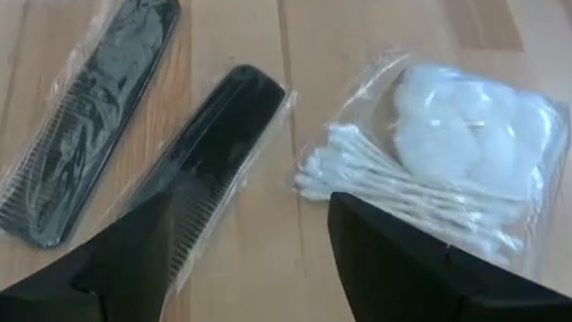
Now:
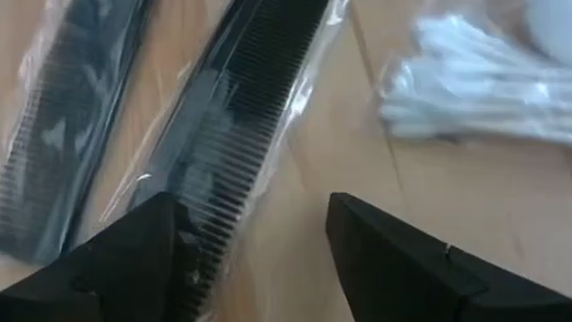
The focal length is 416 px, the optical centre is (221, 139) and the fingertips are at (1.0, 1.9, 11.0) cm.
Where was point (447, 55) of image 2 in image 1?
[343, 150]
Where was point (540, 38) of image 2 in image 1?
[399, 152]
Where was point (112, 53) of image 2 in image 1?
[119, 101]
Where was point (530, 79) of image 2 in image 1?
[388, 176]
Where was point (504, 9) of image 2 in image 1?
[382, 128]
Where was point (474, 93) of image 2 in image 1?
[354, 178]
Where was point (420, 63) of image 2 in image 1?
[326, 151]
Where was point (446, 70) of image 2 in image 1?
[340, 159]
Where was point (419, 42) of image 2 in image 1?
[328, 138]
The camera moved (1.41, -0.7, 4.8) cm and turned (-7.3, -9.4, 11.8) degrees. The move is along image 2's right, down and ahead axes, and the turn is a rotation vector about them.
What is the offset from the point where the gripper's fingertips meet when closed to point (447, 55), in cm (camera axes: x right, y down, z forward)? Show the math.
Same point in image 1: (343, 150)
Lens distortion: small
With the camera's turn undone = (343, 150) rotated by (7.3, 9.4, -11.8) degrees = (417, 62)
Shift in x = 417 - 447 = -30 px
Pixels from centre = 417 - 221 = 196 px
Depth = (focal length · move right - pixels from centre · move ahead) / shift = (416 · 1.41 - 196 · 4.8) / (-30) = (586.56 - 940.8) / (-30) = -354.24 / (-30) = 11.8 cm
Right of the camera = (x - centre x) · depth / focal length = (447 - 221) · 11.8 / 416 = 6.4 cm
Down from the camera = (y - centre y) · depth / focal length = (55 - 139) · 11.8 / 416 = -2.4 cm
From the fingertips = (right, down, depth) - fingertips = (6.4, -2.4, 11.8) - (1.0, 1.9, 11.0) = (5.4, -4.3, 0.8) cm
Would the fingertips close on that exact spot? no
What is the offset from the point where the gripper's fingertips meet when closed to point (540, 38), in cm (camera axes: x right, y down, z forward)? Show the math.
Same point in image 1: (399, 152)
Lens distortion: small
With the camera's turn undone = (399, 152) rotated by (7.3, 9.4, -11.8) degrees = (482, 50)
Shift in x = 482 - 540 = -58 px
Pixels from centre = 482 - 221 = 261 px
Depth = (focal length · move right - pixels from centre · move ahead) / shift = (416 · 1.41 - 261 · 4.8) / (-58) = (586.56 - 1252.8) / (-58) = -666.24 / (-58) = 11.5 cm
Right of the camera ≈ 9.0 cm
Down from the camera ≈ -2.8 cm
From the fingertips = (right, down, depth) - fingertips = (9.0, -2.8, 11.5) - (1.0, 1.9, 11.0) = (8.0, -4.7, 0.5) cm
Would the fingertips close on that exact spot? no
